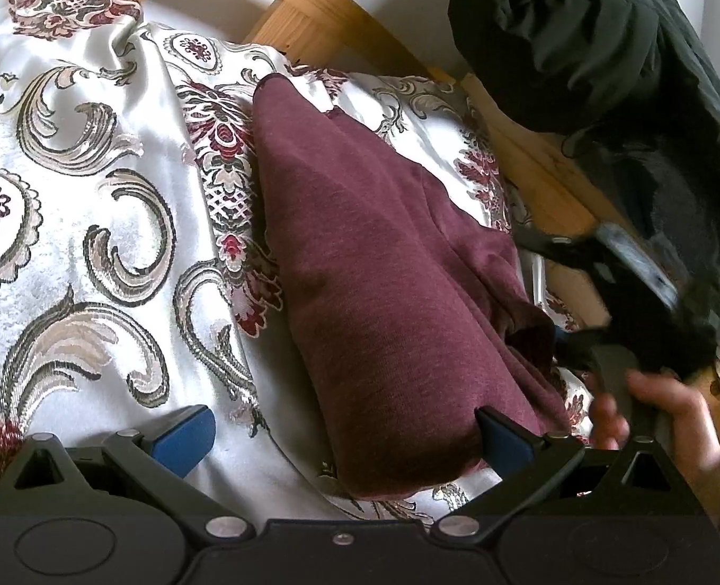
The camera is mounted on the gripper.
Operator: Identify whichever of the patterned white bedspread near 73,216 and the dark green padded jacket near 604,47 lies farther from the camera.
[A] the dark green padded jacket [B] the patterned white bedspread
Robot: A
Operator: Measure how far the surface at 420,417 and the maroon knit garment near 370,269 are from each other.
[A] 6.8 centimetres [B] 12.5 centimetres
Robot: A
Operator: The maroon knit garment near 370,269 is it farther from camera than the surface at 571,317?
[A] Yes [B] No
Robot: B
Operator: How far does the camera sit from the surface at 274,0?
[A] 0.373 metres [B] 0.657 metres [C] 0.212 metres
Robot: A
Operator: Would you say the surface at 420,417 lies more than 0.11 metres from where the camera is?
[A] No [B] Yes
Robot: B
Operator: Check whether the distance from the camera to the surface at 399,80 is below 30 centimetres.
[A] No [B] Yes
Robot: A
